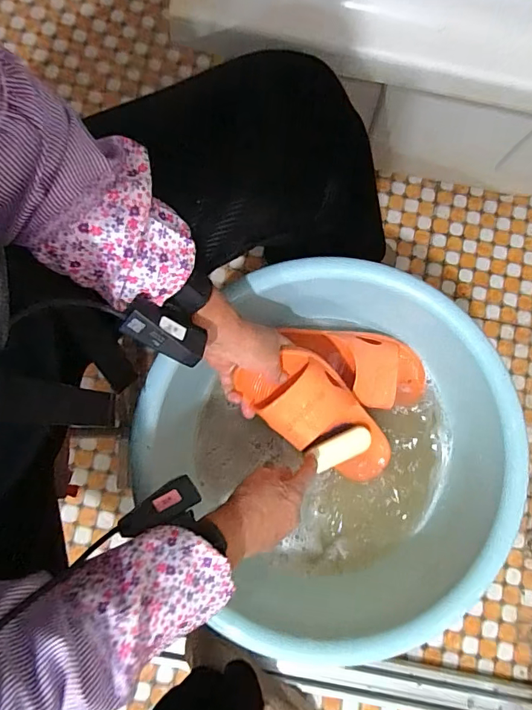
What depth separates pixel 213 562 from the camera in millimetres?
378

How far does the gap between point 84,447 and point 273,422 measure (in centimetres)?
41.4

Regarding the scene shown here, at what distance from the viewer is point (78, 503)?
0.770 meters

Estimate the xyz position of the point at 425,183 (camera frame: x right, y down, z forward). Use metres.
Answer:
(0.318, -0.336, 0.857)

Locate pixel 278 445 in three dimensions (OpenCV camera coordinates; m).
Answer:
(0.021, 0.124, 0.612)

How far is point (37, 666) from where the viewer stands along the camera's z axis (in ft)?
0.911

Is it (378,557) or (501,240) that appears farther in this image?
(501,240)

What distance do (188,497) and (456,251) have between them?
68.6cm

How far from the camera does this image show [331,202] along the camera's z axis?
0.494m

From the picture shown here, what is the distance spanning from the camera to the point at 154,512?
1.358 ft

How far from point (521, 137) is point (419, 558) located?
0.578 meters

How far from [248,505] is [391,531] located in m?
0.264

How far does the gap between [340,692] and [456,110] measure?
85.6 cm

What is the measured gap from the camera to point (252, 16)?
428 mm

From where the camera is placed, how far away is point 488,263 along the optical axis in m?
0.825

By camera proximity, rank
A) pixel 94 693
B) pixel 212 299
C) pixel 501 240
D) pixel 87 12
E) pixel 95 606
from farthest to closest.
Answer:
pixel 87 12
pixel 501 240
pixel 212 299
pixel 95 606
pixel 94 693

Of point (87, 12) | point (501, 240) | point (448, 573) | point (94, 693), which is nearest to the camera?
point (94, 693)

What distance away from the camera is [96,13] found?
93.5 cm

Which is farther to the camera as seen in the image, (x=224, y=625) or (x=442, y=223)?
(x=442, y=223)

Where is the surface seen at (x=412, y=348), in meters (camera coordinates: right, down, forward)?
(0.211, -0.008, 0.620)

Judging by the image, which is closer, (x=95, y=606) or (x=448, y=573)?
(x=95, y=606)

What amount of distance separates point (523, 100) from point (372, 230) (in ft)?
0.630

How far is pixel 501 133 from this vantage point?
57.4cm
